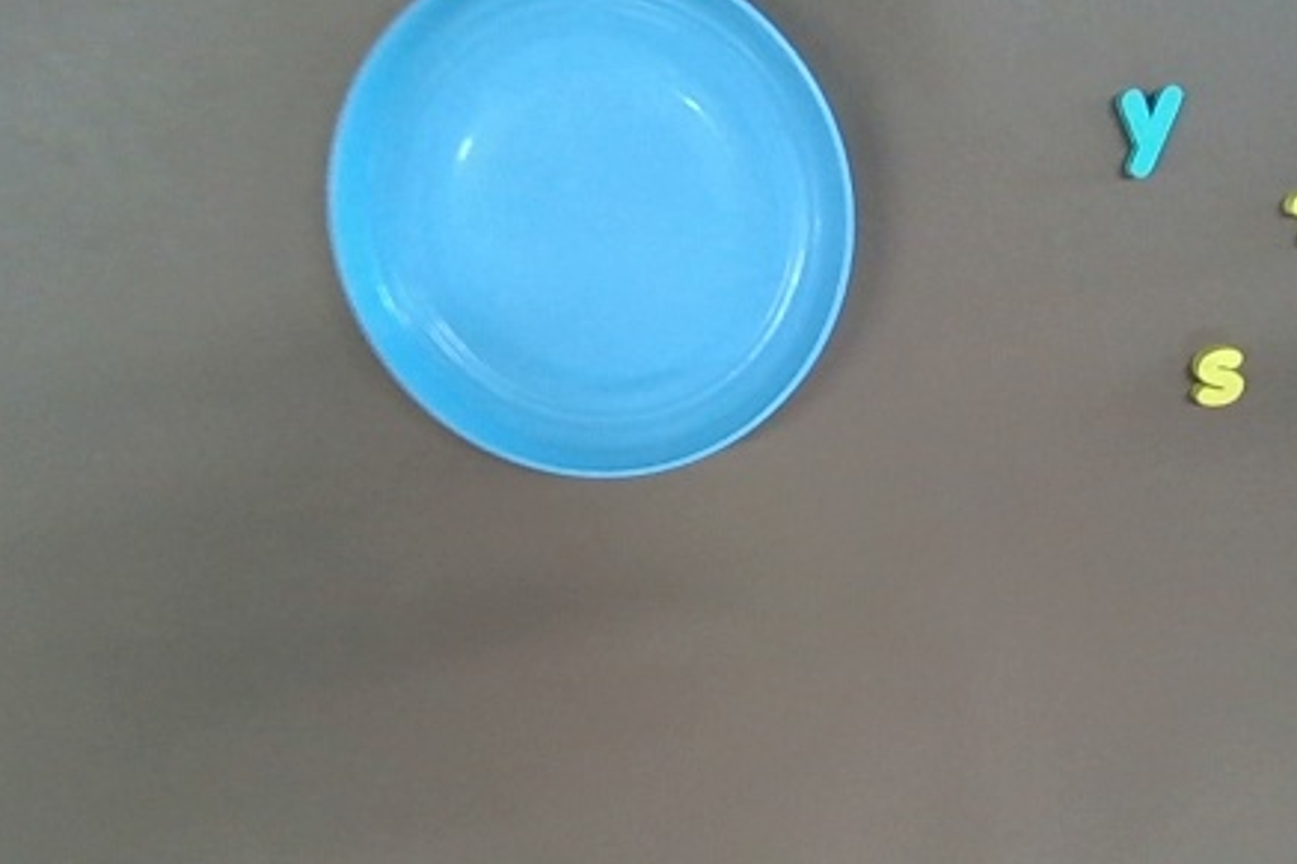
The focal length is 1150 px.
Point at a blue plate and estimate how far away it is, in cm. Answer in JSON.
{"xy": [595, 206], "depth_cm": 45.1}
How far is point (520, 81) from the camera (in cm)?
43.1
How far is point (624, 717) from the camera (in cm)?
54.3
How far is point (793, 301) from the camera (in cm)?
46.2
